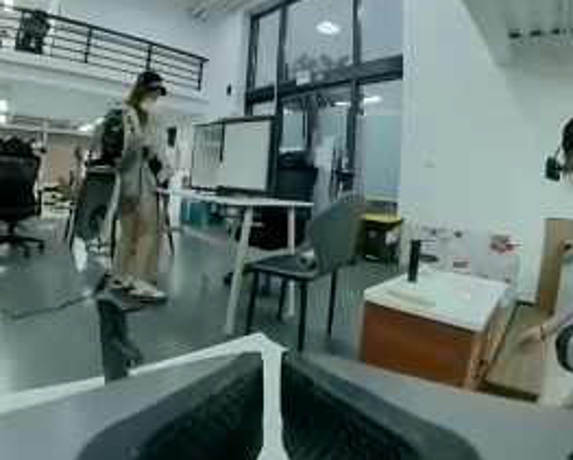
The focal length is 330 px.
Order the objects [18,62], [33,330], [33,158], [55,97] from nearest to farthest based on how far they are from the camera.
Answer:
[33,330] → [33,158] → [18,62] → [55,97]

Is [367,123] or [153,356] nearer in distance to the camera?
[153,356]

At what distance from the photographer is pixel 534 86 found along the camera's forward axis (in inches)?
117.17

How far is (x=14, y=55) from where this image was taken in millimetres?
3777

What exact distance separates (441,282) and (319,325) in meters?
0.907

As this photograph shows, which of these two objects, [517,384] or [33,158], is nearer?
[517,384]

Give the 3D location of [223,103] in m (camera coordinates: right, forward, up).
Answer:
(-1.241, 6.112, 2.490)

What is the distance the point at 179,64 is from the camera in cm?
598.6

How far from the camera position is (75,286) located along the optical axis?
7.146 ft

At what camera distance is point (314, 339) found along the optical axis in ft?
6.135

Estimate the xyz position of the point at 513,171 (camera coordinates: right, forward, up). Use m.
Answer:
(2.527, 3.258, 0.598)

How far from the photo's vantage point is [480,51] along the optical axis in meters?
3.272

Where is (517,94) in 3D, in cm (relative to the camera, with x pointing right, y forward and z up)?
(261.9, 311.2, 144.5)

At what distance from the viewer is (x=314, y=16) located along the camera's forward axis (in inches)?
199.43

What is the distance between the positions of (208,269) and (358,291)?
1.410m

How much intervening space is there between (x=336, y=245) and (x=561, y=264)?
2985 millimetres

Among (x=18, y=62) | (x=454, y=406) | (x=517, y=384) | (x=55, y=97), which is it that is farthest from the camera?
(x=55, y=97)

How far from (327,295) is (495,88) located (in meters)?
3.028

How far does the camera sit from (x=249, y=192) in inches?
71.03

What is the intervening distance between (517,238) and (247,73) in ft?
17.843

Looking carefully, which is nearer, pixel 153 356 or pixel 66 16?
pixel 153 356

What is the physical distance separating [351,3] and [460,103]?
2.667 meters

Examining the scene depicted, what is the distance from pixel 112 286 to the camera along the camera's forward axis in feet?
7.313
